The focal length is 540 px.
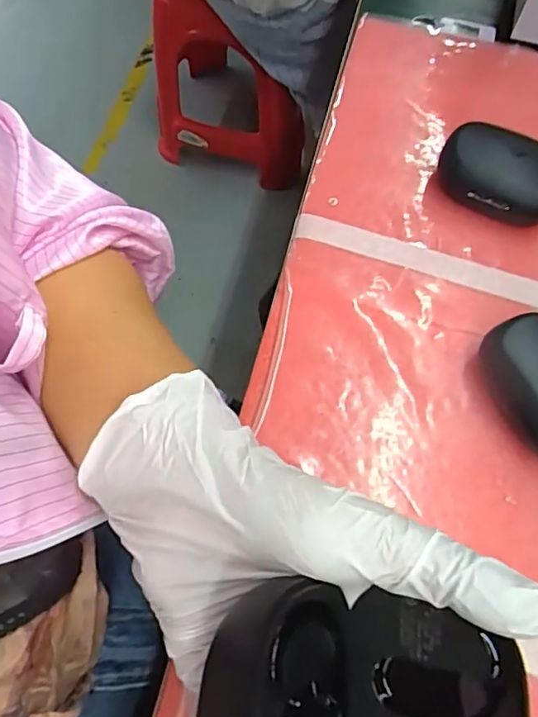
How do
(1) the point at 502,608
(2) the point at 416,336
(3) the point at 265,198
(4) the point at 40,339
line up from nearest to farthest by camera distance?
(1) the point at 502,608, (4) the point at 40,339, (2) the point at 416,336, (3) the point at 265,198

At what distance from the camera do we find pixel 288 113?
1.130 metres

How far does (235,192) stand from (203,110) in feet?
1.279

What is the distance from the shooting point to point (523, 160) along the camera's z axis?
0.342 metres

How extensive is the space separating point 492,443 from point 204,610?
0.198 metres

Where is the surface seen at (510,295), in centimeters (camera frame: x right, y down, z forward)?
(15.6, -4.1, 34.1)

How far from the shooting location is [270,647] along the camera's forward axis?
0.484 ft

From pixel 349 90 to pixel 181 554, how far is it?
351mm

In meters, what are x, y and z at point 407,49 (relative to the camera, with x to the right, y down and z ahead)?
(0.109, -0.244, 0.412)

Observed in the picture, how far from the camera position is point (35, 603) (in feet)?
0.604

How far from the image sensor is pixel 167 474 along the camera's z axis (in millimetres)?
182

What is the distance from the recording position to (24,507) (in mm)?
184

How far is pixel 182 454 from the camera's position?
18.3cm

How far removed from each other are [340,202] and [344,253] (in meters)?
0.042

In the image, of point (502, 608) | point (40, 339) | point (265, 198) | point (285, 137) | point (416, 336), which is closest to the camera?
point (502, 608)

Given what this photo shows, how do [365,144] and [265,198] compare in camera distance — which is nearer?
[365,144]

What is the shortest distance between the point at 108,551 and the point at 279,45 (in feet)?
2.940

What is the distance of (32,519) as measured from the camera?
0.185 metres

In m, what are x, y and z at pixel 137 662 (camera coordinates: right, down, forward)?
(-0.078, 0.180, 0.330)

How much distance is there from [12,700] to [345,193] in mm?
326

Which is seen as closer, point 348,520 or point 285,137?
point 348,520

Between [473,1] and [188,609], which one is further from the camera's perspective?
[473,1]

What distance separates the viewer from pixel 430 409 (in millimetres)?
315
